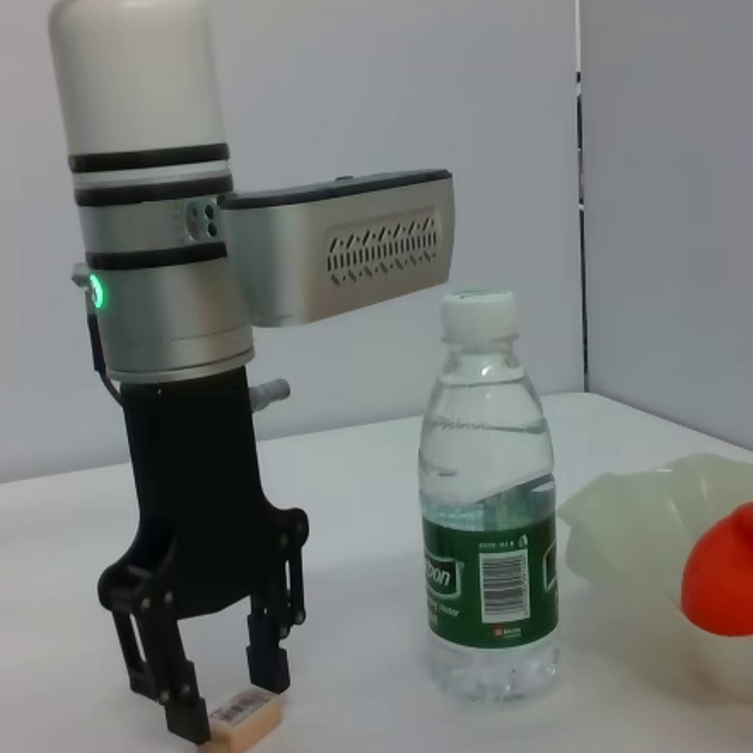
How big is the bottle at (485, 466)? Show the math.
Actual span ≈ 17.9 cm
Edges: (479, 293), (495, 701)
Apparent span = √((495 − 479)² + (701 − 293)²) = 408 px
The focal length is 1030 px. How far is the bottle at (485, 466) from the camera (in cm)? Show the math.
Depth = focal length × actual span ÷ apparent span = 1030 × 17.9 ÷ 408 = 45.2 cm
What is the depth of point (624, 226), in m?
0.909
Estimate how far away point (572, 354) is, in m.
0.997
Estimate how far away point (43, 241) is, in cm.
81.7
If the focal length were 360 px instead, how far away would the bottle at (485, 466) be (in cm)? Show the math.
Depth = focal length × actual span ÷ apparent span = 360 × 17.9 ÷ 408 = 15.8 cm
